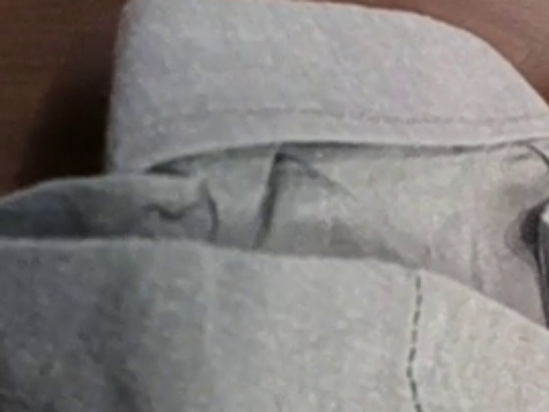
point-to-point distance pixel (309, 384)–pixel (217, 1) (cm) = 7.2
point-to-point distance pixel (288, 25)–pixel (215, 31) (cm) = 2.2
point-to-point distance pixel (11, 100)–pixel (180, 223) (cm) = 4.3
